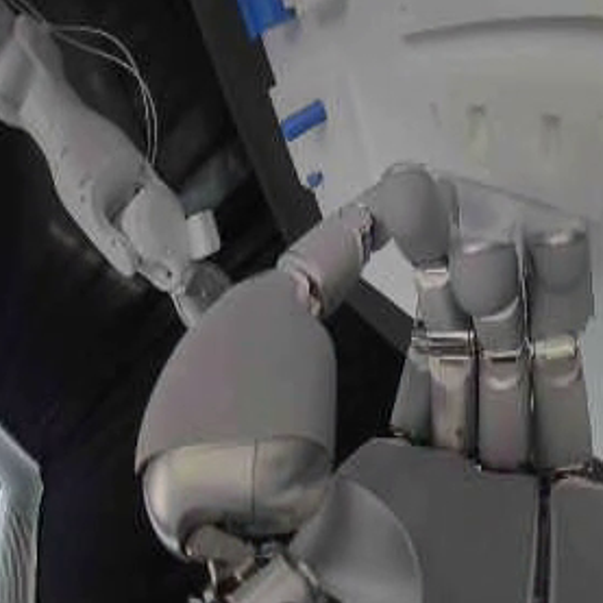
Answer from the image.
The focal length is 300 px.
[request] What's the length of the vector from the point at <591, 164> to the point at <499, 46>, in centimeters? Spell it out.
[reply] Six centimetres.
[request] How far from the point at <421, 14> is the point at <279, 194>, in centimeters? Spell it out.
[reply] Fifty centimetres.
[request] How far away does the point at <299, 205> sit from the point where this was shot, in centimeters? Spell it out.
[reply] Fifty-one centimetres.
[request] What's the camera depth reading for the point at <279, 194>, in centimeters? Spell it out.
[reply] Fifty-nine centimetres.
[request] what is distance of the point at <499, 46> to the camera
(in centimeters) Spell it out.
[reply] Nine centimetres.
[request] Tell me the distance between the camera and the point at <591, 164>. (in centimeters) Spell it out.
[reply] Seven centimetres.
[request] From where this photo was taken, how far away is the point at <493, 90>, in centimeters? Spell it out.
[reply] Ten centimetres.
